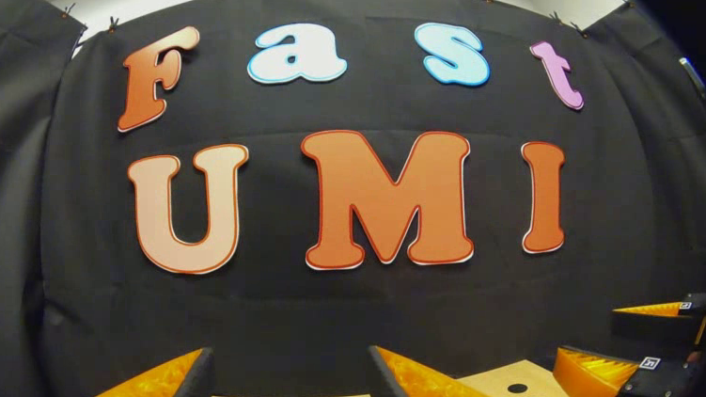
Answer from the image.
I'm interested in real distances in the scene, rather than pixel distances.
Distance (point (384, 296), point (144, 317)) - 59 cm
point (422, 150) to point (192, 37) straight line - 77 cm
farther one between point (144, 317) and point (192, 37) - point (192, 37)
camera-to-point (201, 198) distance - 63 cm
distance point (80, 92) to point (351, 68) - 87 cm
